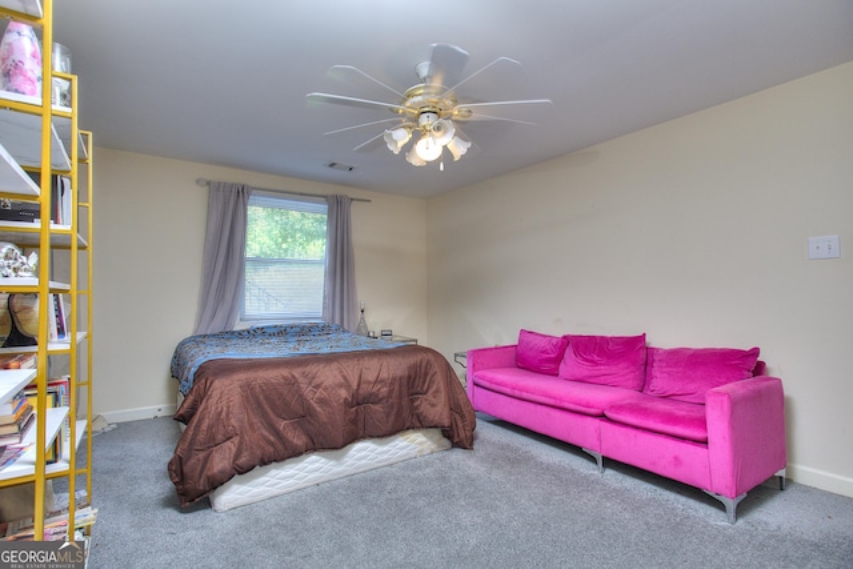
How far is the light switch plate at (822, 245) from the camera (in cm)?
237.3
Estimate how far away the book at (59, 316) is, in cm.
181.1
